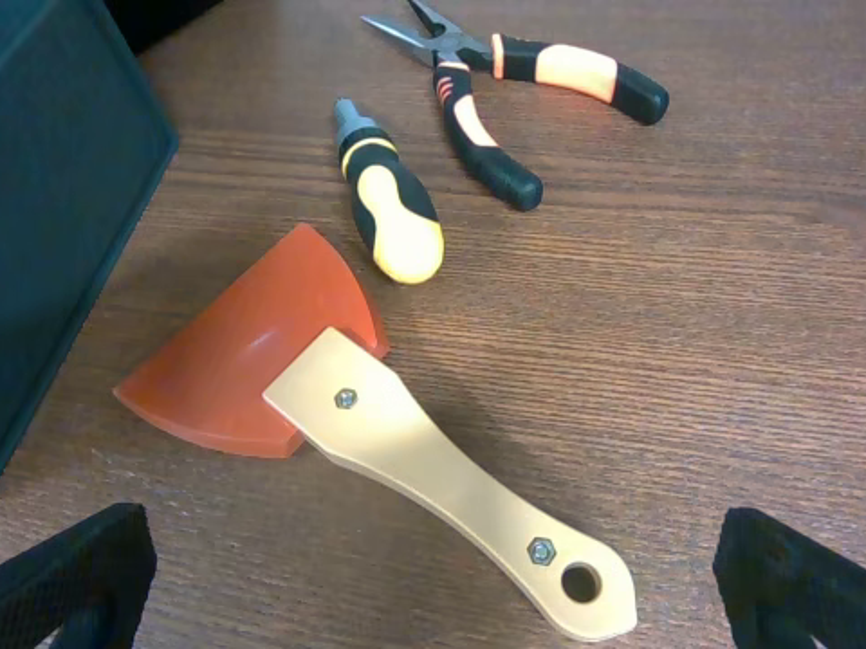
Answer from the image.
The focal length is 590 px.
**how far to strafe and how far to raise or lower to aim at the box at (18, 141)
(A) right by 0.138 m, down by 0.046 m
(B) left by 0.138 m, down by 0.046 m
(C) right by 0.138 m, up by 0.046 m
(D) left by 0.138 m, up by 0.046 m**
(D)

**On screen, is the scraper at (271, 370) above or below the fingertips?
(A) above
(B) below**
(A)

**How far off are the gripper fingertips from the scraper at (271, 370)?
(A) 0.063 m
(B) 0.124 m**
(B)

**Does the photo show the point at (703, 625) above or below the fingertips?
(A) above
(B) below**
(B)

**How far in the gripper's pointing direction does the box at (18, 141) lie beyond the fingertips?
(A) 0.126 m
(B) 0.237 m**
(A)

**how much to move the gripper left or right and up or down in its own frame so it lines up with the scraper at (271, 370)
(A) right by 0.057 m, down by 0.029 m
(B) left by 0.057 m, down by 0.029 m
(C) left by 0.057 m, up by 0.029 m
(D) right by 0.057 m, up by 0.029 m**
(B)

